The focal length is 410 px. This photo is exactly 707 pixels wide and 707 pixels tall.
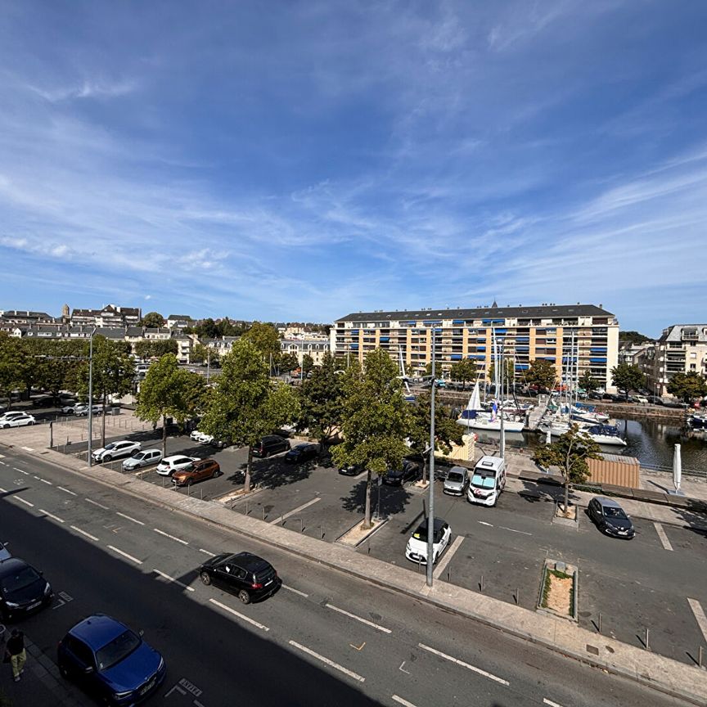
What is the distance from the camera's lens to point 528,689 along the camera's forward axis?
1194 centimetres

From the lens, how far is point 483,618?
49.7ft

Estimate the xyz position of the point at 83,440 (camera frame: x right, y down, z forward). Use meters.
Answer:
(-28.39, 9.18, 42.94)

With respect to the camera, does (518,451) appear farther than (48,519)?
Yes

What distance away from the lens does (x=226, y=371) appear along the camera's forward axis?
2748 centimetres

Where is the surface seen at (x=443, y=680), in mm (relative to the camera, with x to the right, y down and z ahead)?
(2659, 9702, 12102)

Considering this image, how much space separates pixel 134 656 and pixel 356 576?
9.10 meters

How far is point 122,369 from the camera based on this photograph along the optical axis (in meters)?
39.9

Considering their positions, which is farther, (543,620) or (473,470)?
(473,470)

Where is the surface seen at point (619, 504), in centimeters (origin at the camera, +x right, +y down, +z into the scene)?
(1742, 990, 2675)

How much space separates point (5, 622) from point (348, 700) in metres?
12.6

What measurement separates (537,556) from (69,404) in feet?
237

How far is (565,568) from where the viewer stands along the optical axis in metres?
19.0

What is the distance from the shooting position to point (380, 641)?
1377 cm

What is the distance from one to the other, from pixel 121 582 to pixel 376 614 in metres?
10.6

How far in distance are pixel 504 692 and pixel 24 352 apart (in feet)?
229

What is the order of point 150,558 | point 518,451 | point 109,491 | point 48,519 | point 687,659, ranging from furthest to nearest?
1. point 518,451
2. point 109,491
3. point 48,519
4. point 150,558
5. point 687,659

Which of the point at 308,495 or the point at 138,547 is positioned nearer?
the point at 138,547

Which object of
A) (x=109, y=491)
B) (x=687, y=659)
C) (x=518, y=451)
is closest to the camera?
(x=687, y=659)

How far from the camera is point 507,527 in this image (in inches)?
941

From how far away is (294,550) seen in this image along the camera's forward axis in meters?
20.1

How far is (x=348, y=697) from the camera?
1135cm

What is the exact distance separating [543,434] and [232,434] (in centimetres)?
5243
